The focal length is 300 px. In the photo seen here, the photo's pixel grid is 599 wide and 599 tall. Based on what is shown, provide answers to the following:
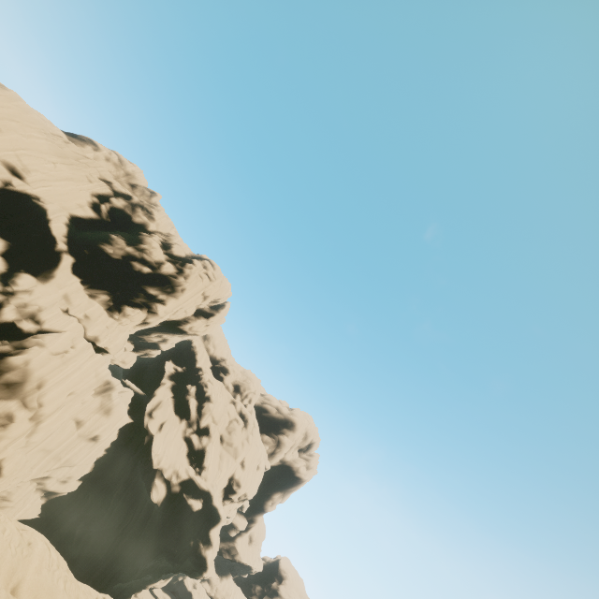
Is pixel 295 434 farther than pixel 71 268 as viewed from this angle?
Yes

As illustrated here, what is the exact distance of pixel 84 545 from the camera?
108ft

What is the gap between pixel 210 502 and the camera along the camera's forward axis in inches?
1544

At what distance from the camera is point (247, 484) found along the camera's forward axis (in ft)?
167

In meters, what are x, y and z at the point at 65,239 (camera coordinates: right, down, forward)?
(-25.73, -6.63, 32.88)

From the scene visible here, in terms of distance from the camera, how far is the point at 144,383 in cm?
5328

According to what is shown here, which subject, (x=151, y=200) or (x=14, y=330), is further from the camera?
(x=151, y=200)

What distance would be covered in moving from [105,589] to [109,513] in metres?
7.71

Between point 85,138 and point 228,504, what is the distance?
62435 mm

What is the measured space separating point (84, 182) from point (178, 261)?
53.2ft

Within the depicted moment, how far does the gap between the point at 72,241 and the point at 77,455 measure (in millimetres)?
23477

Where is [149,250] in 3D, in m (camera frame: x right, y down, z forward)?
(-19.25, -6.30, 38.38)

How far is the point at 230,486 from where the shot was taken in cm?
4897

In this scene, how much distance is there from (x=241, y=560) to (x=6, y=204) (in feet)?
292

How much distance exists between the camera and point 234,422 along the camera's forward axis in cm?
5425

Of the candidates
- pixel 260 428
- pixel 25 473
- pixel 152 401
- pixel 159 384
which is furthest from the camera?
pixel 260 428

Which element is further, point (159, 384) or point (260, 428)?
point (260, 428)

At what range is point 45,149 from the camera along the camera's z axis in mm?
36250

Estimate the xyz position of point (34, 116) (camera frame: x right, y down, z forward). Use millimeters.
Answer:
(-32004, -22070, 36125)

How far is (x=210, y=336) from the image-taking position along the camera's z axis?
6969 centimetres

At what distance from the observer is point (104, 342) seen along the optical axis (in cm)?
3241

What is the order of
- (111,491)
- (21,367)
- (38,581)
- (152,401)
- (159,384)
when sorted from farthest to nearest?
(159,384), (152,401), (111,491), (21,367), (38,581)

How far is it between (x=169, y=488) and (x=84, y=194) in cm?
3998
